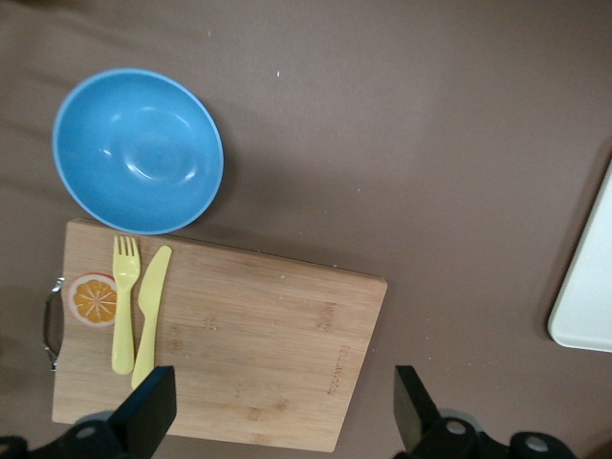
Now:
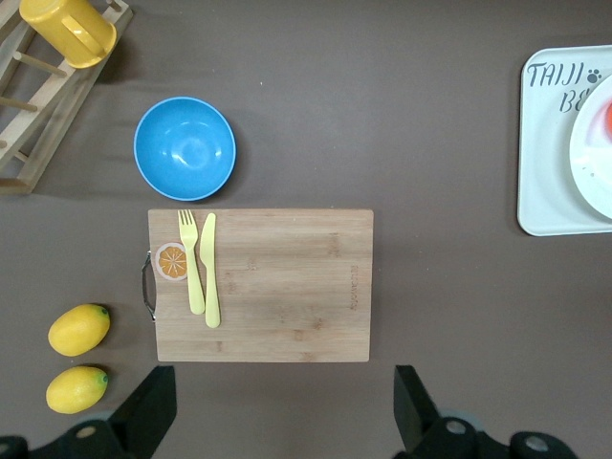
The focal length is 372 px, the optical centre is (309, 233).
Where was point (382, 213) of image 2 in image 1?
[397, 285]
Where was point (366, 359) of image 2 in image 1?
[331, 449]
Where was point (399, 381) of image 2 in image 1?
on the gripper
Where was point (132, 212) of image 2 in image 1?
[42, 217]
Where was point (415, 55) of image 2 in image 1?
[498, 92]
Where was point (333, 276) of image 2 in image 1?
[315, 354]
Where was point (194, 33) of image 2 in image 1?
out of view
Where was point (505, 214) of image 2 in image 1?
[536, 313]
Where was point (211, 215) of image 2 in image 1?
[165, 249]
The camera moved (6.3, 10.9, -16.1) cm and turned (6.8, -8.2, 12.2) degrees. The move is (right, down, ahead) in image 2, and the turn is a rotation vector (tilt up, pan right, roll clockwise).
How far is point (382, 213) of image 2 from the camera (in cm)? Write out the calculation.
In image 1: (397, 285)
Lens distortion: small
Corrected for the turn = (397, 285) rotated by (-6.8, 8.2, -12.2) degrees = (473, 307)
Disparity in y = 307 − 213 = 94 px
Pixels from centre = 307 − 233 = 74 px
Depth = (focal length × move down − pixels from centre × move ahead) / disparity = (372 × 10.9 − 74 × (-16.1)) / 94 = (4054.8 − (-1191.4)) / 94 = 5246.2 / 94 = 55.8 cm
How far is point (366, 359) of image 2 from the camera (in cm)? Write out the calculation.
In image 1: (331, 449)
Lens distortion: small
Corrected for the turn = (331, 449) rotated by (-6.8, 8.2, -12.2) degrees = (445, 503)
Disparity in y = 503 − 359 = 144 px
Pixels from centre = 503 − 233 = 270 px
Depth = (focal length × move down − pixels from centre × move ahead) / disparity = (372 × 10.9 − 270 × (-16.1)) / 144 = (4054.8 − (-4347)) / 144 = 8401.8 / 144 = 58.3 cm
